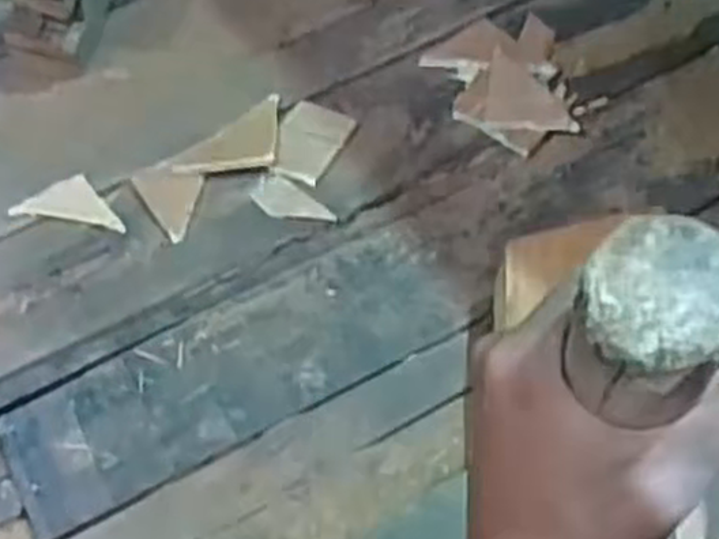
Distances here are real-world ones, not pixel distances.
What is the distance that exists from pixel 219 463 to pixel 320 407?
0.072 metres

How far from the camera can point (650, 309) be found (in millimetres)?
294

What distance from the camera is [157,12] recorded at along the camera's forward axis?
2.784 ft

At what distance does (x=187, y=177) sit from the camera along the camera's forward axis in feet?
2.447

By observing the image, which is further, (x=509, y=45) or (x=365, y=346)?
(x=509, y=45)

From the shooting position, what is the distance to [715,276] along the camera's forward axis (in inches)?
11.87

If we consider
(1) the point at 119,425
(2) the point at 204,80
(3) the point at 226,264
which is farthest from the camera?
(2) the point at 204,80

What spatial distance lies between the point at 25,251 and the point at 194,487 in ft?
0.722

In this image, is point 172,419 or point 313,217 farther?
point 313,217

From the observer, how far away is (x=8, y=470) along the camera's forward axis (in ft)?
2.078

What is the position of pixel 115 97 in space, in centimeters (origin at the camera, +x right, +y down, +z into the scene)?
(-18.6, -13.1, 79.0)

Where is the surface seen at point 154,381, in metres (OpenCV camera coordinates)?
(-0.131, 0.072, 0.666)

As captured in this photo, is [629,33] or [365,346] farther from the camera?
[629,33]

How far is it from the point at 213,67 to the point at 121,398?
11.09 inches

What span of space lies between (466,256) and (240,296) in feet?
0.507

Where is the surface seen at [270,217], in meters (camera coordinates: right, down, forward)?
(-0.062, -0.036, 0.726)

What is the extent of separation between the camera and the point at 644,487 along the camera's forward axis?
1.035 ft

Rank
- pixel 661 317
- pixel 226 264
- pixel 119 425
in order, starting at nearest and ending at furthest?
pixel 661 317
pixel 119 425
pixel 226 264

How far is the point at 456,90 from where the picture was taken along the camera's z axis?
0.789 meters

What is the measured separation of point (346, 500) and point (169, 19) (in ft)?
1.412

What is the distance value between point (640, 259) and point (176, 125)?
525 mm

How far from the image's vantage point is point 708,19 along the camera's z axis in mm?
823

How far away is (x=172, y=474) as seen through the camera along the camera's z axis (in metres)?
0.632
